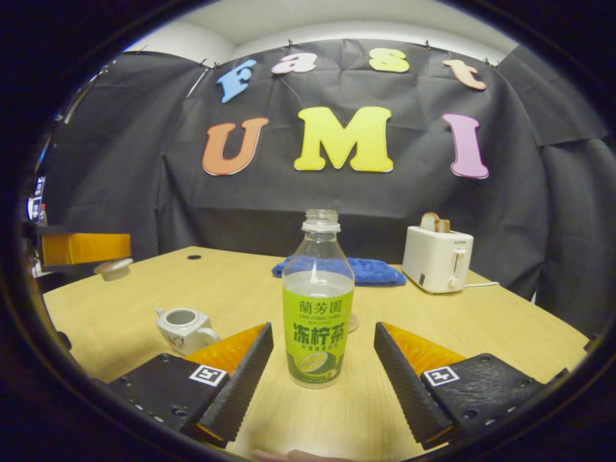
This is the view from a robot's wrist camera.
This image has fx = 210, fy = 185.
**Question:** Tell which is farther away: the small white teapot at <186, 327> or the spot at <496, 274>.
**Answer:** It's the spot at <496, 274>.

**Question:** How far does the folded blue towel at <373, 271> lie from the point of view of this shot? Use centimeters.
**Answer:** 51.4 cm or so.

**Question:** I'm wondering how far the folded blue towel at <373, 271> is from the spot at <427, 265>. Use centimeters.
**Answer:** About 14.7 cm, straight-line.

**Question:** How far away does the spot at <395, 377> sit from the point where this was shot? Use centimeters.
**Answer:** I'd say 7.9 cm.

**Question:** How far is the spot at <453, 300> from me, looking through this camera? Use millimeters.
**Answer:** About 348 mm.

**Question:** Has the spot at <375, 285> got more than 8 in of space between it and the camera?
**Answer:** Yes.

